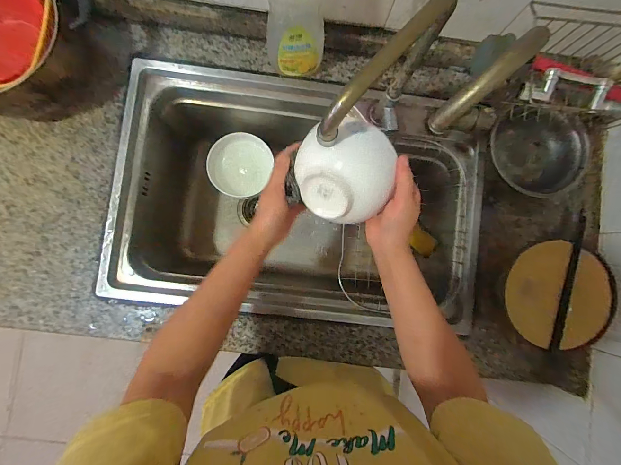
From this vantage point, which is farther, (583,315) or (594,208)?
(594,208)

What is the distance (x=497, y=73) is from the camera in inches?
11.06

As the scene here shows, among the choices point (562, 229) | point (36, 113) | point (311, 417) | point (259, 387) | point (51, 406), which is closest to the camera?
point (311, 417)

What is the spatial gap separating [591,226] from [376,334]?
0.439 metres

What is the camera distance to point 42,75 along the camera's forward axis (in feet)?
1.506

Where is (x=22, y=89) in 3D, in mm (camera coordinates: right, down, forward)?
(-441, -220, 451)

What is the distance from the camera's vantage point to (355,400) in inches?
13.83

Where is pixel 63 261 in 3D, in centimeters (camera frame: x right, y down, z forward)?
(-45.0, 5.3, 53.6)

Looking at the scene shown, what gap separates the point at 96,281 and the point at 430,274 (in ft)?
2.173

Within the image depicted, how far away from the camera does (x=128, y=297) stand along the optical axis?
1.767 feet

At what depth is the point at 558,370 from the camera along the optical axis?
1.736 ft

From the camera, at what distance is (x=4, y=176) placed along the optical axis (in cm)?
54.4

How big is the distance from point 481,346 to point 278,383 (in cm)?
39.7

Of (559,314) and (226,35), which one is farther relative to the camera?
(226,35)

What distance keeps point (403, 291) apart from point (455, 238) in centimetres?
28.3

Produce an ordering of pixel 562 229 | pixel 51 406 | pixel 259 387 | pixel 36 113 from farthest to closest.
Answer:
pixel 51 406 → pixel 562 229 → pixel 36 113 → pixel 259 387

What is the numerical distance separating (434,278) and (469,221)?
14.6cm

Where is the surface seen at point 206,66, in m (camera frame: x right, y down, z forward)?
(-0.201, -0.319, 0.566)

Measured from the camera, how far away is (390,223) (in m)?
0.360

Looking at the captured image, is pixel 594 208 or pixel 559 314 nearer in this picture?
pixel 559 314

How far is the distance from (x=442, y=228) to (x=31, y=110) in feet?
2.553

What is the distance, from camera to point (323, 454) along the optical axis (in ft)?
0.877

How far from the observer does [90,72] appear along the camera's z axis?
542 mm
